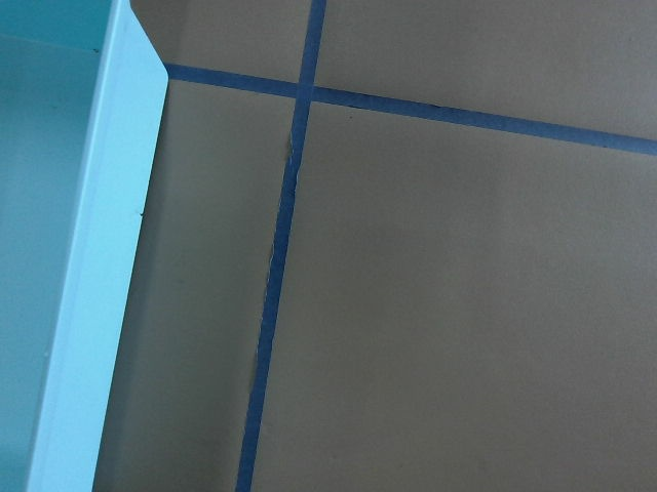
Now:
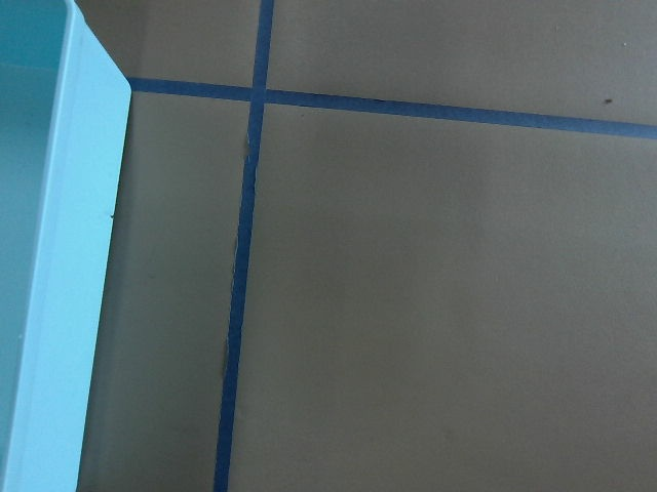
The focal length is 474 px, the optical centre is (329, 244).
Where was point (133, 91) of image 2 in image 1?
[171, 79]
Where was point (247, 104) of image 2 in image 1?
[292, 100]
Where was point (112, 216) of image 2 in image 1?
[142, 214]
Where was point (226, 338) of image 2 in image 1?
[255, 351]
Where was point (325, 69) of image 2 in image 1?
[379, 67]
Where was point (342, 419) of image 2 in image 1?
[372, 443]
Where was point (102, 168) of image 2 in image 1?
[135, 164]
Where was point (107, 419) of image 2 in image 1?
[125, 427]
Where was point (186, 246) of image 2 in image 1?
[218, 250]
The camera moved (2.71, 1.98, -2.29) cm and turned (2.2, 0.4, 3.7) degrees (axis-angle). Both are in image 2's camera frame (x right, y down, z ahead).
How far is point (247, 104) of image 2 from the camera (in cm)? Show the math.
Same point in image 1: (292, 100)
Lens distortion: small
Corrected for the turn = (292, 100) rotated by (-2.2, -0.4, -3.7) degrees = (281, 122)
Parallax in x = 281 - 247 = 34 px
Pixels from centre = 281 - 329 = -48 px
Depth = (focal length * move right - pixels from centre * move ahead) / parallax = (474 * 2.71 - (-48) * (-2.29)) / 34 = (1284.54 - 109.92) / 34 = 1174.62 / 34 = 34.5 cm
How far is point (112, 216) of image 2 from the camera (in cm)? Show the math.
Same point in image 1: (142, 214)
Lens distortion: small
Corrected for the turn = (142, 214) rotated by (-2.2, -0.4, -3.7) degrees = (137, 244)
Parallax in y = 244 - 216 = 28 px
Pixels from centre = 244 - 244 = 0 px
Depth = (focal length * move down - pixels from centre * move ahead) / parallax = (474 * 1.98 - 0 * (-2.29)) / 28 = (938.52 - 0) / 28 = 938.52 / 28 = 33.5 cm
